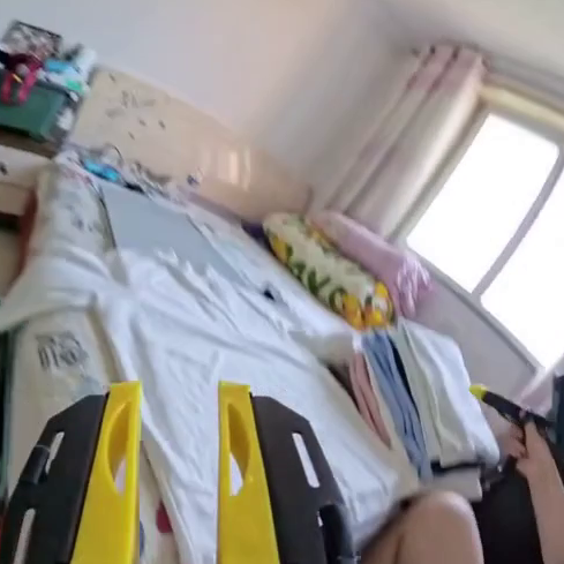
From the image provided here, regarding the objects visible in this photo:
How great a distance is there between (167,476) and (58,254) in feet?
1.590

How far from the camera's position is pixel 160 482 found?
8.41 inches

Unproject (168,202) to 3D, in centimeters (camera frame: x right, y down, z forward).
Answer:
(-55.2, -43.0, 161.8)

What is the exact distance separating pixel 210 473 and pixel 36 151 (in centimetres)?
157.9

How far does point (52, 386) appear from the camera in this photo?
25.1 centimetres

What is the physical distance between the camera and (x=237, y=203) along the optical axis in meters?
2.421

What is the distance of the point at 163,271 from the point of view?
634 millimetres

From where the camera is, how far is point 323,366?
727 mm

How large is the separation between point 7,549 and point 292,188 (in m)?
2.736

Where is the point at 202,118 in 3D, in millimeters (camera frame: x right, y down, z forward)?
(-433, -1077, 1988)

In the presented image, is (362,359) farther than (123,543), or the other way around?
(362,359)

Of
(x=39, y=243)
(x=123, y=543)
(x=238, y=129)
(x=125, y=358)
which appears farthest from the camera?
(x=238, y=129)

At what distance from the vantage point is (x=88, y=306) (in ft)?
1.273

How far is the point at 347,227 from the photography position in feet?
6.366

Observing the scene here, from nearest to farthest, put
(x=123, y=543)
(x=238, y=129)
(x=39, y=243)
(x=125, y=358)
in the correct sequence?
(x=123, y=543), (x=125, y=358), (x=39, y=243), (x=238, y=129)

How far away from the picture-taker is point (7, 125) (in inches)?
45.26

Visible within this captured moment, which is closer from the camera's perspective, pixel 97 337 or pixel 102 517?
pixel 102 517

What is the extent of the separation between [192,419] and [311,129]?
256.0 centimetres

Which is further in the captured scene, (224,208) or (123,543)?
(224,208)

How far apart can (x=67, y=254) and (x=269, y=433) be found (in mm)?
583

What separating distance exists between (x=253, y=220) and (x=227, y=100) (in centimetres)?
88.8

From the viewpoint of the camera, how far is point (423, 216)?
2.331 metres

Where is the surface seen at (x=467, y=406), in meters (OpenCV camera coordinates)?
(0.430, 0.237, 0.651)
